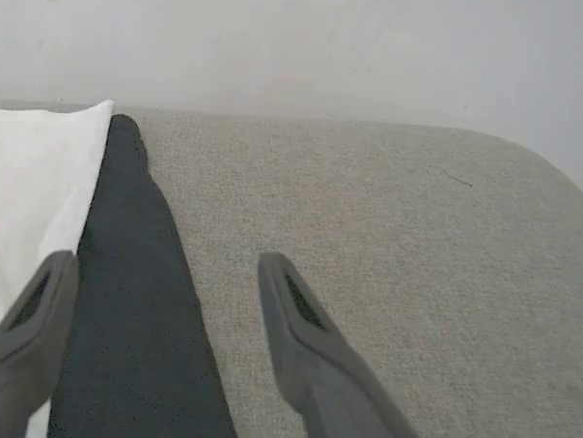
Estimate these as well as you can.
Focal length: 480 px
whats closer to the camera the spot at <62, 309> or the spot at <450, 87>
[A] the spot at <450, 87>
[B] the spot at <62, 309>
B
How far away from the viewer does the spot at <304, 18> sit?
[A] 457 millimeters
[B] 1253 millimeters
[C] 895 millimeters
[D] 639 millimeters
A
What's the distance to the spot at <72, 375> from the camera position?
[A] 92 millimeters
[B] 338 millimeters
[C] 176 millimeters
C
